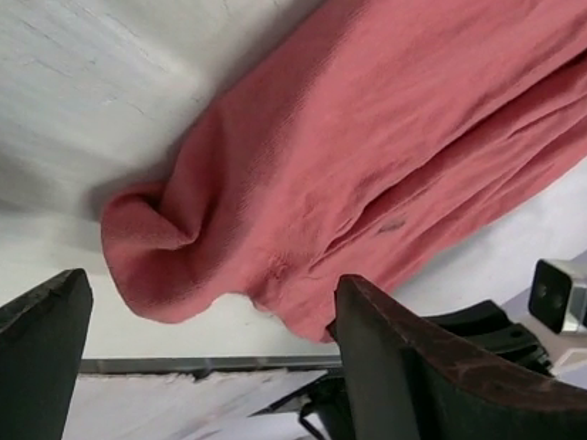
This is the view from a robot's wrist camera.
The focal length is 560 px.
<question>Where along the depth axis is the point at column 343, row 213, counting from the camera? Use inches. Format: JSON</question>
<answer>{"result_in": 9.0}</answer>
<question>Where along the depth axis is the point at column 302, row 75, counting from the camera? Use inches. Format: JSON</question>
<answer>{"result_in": 5.5}</answer>
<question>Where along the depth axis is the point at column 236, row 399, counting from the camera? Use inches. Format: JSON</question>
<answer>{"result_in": 17.7}</answer>
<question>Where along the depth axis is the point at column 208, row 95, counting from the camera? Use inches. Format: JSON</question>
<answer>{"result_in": 5.8}</answer>
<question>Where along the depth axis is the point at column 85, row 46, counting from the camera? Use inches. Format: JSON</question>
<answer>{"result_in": 4.5}</answer>
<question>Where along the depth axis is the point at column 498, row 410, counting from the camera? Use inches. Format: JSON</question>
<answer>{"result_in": 2.3}</answer>
